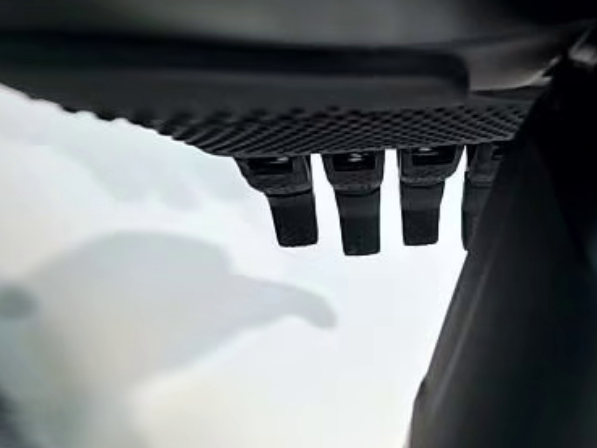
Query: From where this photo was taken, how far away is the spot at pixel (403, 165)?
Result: Estimated at 13.2 centimetres.
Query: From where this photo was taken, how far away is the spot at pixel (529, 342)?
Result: Estimated at 6.0 centimetres.
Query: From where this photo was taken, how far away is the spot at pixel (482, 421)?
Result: Estimated at 6.9 centimetres.
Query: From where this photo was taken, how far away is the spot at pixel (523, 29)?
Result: Estimated at 5.0 centimetres.
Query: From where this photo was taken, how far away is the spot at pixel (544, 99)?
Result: Estimated at 6.1 centimetres.
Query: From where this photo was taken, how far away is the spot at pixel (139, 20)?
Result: Estimated at 5.7 centimetres.
